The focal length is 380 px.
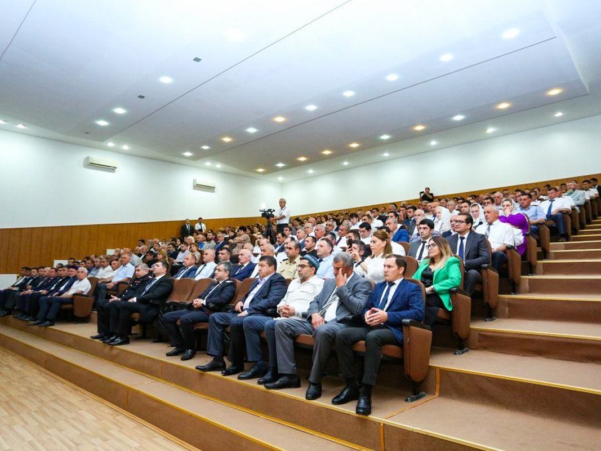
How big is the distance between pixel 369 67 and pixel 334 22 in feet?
3.28

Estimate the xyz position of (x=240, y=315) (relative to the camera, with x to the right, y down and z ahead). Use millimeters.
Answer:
(-418, 635, 2656)

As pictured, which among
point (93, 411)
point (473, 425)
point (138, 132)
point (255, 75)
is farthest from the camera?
point (138, 132)

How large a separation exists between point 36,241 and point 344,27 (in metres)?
6.94

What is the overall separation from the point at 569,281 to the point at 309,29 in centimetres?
319

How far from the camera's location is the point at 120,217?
27.6 feet

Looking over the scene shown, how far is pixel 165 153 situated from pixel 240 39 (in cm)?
476

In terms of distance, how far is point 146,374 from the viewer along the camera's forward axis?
3.00 metres

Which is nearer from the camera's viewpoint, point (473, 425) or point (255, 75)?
point (473, 425)

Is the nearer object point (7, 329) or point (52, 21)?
point (52, 21)

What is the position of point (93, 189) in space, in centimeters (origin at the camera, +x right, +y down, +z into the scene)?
(-438, -76, 806)

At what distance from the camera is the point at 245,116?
6.04 metres

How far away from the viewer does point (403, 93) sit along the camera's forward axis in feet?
17.4

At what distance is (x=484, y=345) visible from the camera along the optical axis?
218 cm

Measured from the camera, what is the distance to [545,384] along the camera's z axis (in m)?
1.56

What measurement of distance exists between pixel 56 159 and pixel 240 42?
561cm

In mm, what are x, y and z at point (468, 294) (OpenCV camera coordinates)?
(999, 410, 2225)

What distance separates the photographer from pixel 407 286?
2045mm

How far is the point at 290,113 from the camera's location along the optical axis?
5.93 metres

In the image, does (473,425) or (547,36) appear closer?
(473,425)

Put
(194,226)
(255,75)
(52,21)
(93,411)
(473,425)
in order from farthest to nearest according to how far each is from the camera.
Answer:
(194,226) > (255,75) > (52,21) > (93,411) > (473,425)

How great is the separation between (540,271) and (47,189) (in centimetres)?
830

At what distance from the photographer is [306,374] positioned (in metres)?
2.40
